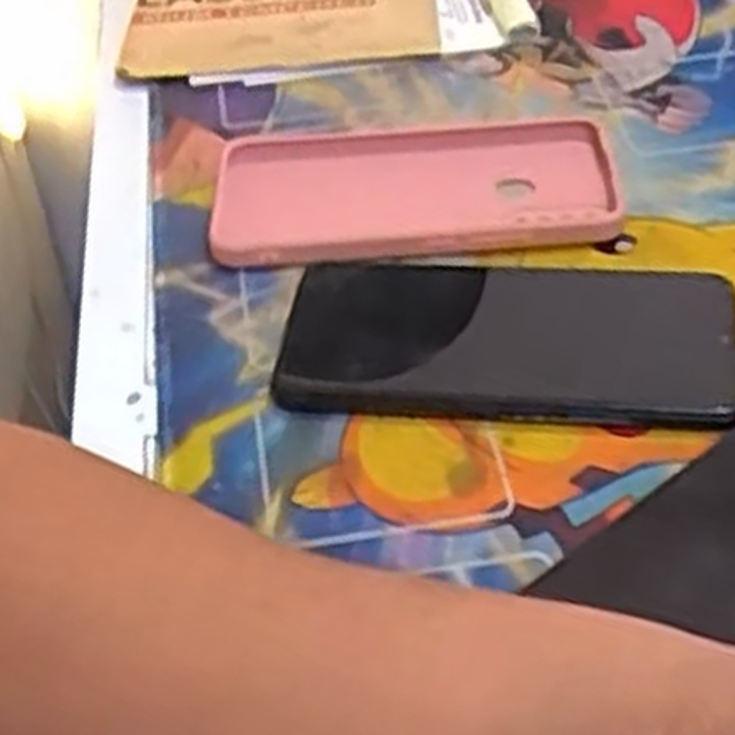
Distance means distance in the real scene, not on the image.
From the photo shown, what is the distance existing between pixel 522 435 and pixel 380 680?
0.173 meters

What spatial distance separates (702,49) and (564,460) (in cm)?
26.1

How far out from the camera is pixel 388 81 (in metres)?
0.605

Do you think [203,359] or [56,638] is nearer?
[56,638]

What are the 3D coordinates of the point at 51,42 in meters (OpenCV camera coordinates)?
(-0.306, -0.314, 1.268)

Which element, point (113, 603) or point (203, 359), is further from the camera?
point (203, 359)

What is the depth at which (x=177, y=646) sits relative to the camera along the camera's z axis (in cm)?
29.0

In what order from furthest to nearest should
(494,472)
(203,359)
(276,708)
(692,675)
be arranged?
(203,359)
(494,472)
(276,708)
(692,675)

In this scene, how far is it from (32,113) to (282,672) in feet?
3.677

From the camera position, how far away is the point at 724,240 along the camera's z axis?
1.664 ft

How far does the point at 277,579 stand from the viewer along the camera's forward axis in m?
0.298

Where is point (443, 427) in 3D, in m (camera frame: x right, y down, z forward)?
(0.025, 0.020, 0.439)

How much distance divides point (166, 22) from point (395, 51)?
123mm

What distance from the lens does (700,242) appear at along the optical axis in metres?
0.506

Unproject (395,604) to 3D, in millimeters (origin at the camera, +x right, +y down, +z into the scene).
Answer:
(6, 51, 286)

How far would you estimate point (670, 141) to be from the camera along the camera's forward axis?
559 mm

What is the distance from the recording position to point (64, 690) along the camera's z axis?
29.8cm

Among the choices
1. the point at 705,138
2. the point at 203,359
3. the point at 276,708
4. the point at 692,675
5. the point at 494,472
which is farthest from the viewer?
the point at 705,138

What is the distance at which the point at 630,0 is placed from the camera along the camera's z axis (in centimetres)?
64.7

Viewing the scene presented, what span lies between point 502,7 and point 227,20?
136mm

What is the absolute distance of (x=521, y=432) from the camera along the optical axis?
43.5cm

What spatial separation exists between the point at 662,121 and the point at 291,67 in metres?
0.173
